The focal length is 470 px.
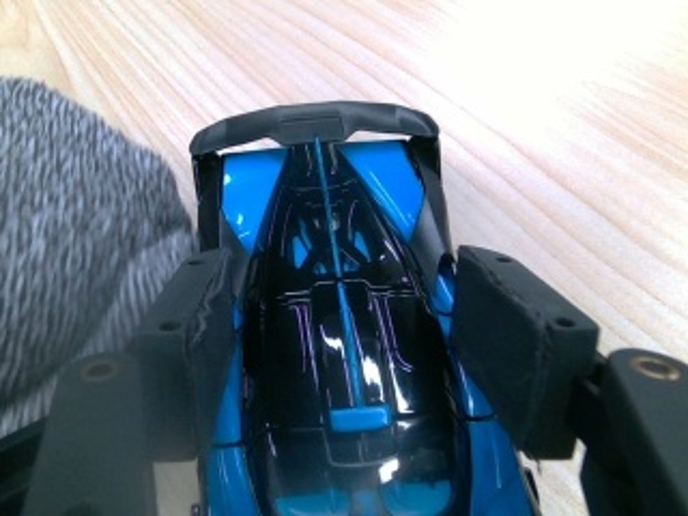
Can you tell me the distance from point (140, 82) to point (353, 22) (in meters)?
0.099

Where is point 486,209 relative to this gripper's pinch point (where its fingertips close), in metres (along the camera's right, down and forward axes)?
(0.048, -0.022, 0.046)

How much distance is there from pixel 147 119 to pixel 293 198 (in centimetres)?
10.6

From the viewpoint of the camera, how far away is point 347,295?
3.52 inches

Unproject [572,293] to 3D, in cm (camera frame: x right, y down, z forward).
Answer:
(6.7, 1.0, 14.3)

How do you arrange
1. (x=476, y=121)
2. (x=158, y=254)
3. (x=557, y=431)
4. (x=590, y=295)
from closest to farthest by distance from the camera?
(x=557, y=431)
(x=158, y=254)
(x=590, y=295)
(x=476, y=121)

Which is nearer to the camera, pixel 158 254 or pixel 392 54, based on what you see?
pixel 158 254

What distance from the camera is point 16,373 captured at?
103 mm

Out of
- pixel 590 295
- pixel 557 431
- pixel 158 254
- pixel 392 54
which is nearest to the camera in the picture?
pixel 557 431

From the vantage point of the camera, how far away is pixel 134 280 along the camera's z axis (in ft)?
0.371

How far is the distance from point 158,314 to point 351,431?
0.037 m

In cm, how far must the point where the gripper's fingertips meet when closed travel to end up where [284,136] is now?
3.9

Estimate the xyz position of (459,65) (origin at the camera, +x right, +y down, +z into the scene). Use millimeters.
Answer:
(47, -80, 198)

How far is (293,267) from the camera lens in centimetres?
9.4

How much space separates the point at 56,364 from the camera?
0.107 metres

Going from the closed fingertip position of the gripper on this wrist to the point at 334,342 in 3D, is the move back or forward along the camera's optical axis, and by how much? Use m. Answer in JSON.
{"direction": "back", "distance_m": 0.028}

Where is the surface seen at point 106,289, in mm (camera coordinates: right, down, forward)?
(-56, 7, 105)

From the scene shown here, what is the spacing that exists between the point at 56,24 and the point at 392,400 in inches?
9.23

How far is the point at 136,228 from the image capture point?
0.120 meters

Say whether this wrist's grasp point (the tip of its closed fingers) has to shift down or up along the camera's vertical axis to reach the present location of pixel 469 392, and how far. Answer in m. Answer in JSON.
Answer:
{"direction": "down", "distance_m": 0.017}

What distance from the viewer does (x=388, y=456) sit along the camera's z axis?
0.078 metres

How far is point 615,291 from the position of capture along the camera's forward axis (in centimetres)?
14.4

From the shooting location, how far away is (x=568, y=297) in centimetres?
14.2

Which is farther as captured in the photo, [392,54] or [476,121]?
[392,54]

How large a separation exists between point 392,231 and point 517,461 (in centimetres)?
4.8

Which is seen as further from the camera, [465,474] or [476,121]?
[476,121]

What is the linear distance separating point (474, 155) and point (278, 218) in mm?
97
